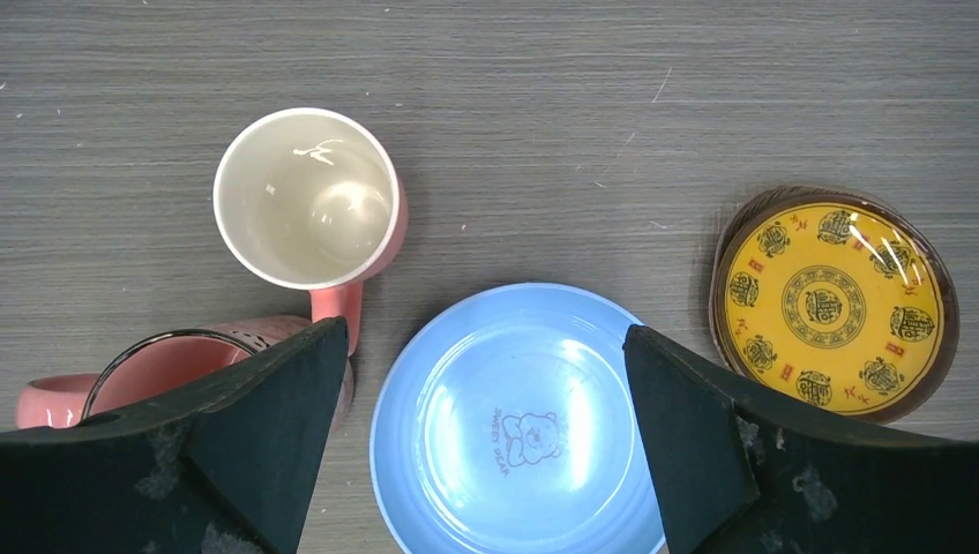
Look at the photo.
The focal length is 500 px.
[request] If a crop mistakenly cut the plain pink mug at x=171, y=358 out of the photo, which half was removed, left or right?
[reply] left
[request] To get rid of the plain pink mug at x=171, y=358 with a single half-width crop, which side should I cut away, right or left?
[reply] left
[request] If the yellow patterned plate at x=834, y=306 is the target, which direction of camera turn would correct the aim, left or right?
[reply] right
